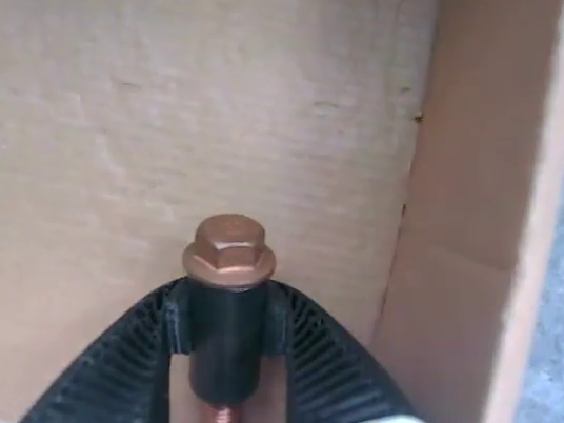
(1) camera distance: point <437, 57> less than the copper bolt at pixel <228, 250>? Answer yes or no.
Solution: no
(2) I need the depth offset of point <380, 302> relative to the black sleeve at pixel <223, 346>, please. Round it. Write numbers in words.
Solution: three centimetres
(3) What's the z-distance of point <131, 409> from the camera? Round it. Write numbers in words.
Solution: eight centimetres
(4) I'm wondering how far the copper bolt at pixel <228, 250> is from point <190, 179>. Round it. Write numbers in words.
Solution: four centimetres
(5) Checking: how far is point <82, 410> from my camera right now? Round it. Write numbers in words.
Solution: eight centimetres
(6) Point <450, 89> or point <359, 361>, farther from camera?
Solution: point <450, 89>
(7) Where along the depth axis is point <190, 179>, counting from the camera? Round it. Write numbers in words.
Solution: fourteen centimetres
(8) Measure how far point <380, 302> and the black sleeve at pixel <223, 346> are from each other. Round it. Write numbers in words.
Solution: five centimetres
